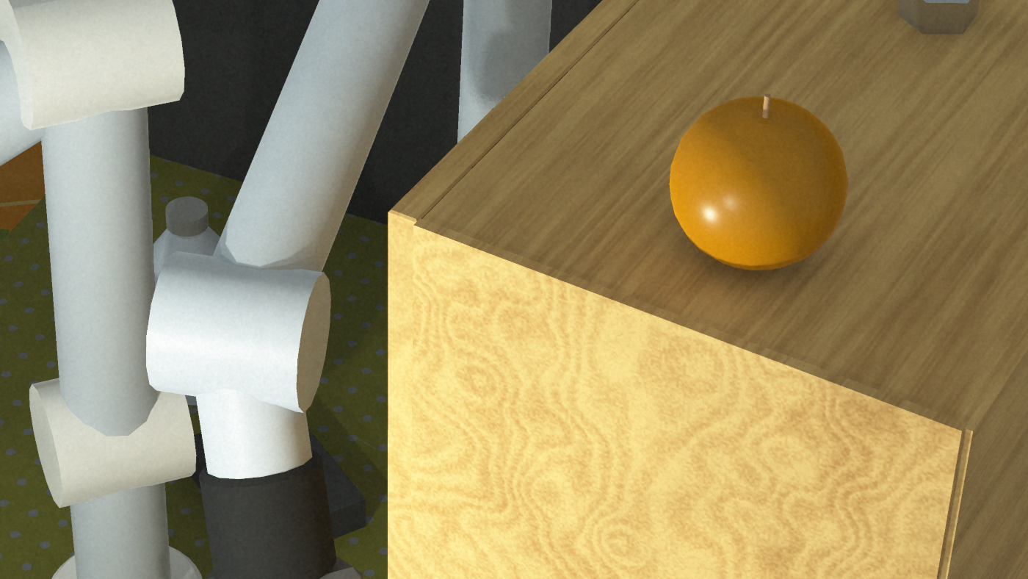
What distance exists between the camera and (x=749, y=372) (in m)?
1.116

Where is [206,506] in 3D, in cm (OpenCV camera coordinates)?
(-15.8, 11.1, 145.9)

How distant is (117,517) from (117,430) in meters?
0.075

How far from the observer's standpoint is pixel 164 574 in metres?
1.861

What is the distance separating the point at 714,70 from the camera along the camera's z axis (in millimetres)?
1261

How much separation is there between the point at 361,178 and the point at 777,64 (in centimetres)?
100.1

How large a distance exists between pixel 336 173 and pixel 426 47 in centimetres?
67.2

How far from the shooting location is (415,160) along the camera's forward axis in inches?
86.81

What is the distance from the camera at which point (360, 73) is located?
1.494 metres

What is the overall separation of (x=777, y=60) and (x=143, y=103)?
455 mm

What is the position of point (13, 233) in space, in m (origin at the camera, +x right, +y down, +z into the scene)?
(-0.394, -0.044, 2.235)

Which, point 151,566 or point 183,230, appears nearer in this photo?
point 151,566

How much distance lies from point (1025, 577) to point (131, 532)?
2.347 feet

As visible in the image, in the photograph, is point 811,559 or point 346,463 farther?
point 346,463

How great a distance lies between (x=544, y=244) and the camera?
3.806 ft

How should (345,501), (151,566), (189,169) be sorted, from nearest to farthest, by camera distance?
(151,566), (345,501), (189,169)

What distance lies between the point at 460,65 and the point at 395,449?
2.975 ft

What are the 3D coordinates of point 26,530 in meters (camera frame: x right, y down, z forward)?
(-0.339, 0.168, 1.975)

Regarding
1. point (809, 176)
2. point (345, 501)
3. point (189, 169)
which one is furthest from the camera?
point (189, 169)

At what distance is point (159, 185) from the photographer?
2.289 metres

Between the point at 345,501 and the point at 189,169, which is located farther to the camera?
the point at 189,169

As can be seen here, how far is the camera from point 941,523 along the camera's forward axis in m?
1.109

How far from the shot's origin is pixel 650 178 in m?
1.197
